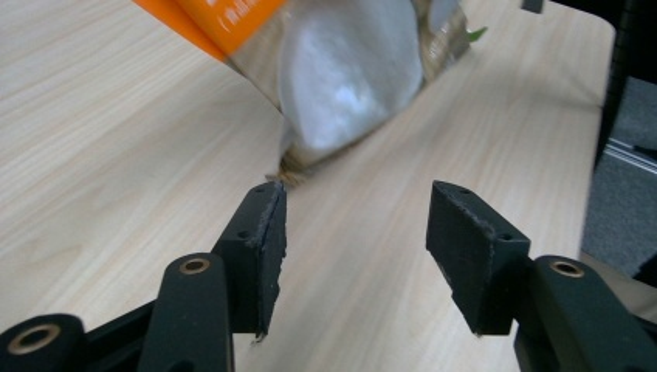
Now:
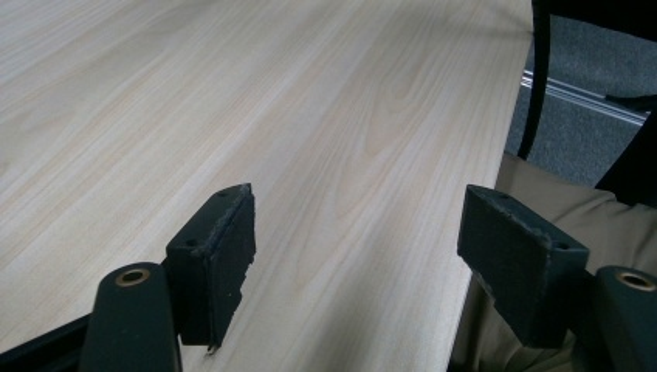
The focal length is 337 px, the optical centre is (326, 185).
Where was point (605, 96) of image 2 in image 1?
[633, 147]
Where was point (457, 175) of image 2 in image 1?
hidden
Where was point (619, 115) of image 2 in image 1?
[646, 167]
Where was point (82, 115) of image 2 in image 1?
[153, 194]
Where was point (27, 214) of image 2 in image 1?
[99, 307]
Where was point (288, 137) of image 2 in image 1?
[358, 234]
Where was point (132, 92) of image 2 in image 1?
[201, 170]
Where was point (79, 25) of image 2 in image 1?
[149, 90]
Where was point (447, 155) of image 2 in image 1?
hidden
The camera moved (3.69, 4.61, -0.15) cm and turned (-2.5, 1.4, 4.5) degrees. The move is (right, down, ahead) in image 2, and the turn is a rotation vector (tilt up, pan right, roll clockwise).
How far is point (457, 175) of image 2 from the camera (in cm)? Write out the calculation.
In image 1: hidden, so can't triangulate
Depth ~ 18.4 cm
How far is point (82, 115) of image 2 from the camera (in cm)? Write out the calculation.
In image 1: (153, 194)
Lens distortion: small
Corrected for the turn = (153, 194) rotated by (2.5, -1.4, -4.5) degrees = (143, 193)
Shift in y = 193 - 115 = 78 px
Pixels from centre = 193 - 185 = 8 px
Depth = (focal length * move down - pixels from centre * move ahead) / shift = (337 * 4.61 - 8 * (-0.15)) / 78 = (1553.57 - (-1.2)) / 78 = 1554.77 / 78 = 19.9 cm
